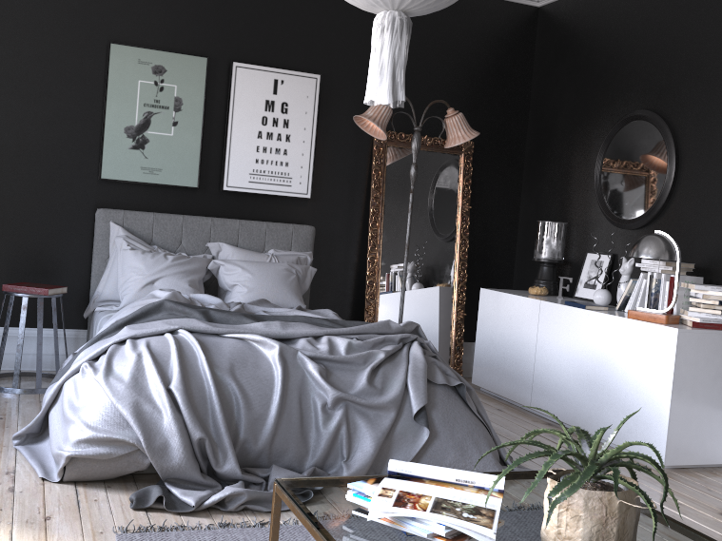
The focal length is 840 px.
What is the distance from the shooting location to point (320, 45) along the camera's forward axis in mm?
7179

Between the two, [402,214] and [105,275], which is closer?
[105,275]

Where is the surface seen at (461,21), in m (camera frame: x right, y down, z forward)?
(0.92, -2.27, 7.65)

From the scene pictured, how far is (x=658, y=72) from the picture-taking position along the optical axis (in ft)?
20.9

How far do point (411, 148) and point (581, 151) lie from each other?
1.47m

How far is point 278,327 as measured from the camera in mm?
4879

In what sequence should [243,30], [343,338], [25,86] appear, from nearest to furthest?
[343,338], [25,86], [243,30]

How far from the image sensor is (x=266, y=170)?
705 centimetres

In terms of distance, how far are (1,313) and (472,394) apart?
10.8 ft

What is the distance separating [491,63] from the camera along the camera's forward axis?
779cm

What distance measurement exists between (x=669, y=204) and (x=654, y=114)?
704 mm

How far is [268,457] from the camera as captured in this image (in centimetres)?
427

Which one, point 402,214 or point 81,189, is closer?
point 81,189

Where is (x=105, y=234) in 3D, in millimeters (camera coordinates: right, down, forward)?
(-1983, -280, 6511)

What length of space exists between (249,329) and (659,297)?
280 centimetres

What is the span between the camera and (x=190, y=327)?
457cm

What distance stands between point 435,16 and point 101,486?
520 centimetres

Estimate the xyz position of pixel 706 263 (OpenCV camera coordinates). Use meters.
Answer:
(2.37, -0.05, 5.82)

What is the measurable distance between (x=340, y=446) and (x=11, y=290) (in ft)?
9.34

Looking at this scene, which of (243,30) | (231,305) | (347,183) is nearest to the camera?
(231,305)

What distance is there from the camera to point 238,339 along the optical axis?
4600mm

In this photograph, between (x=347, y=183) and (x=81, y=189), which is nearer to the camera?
(x=81, y=189)

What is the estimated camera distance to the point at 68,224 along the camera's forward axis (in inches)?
258
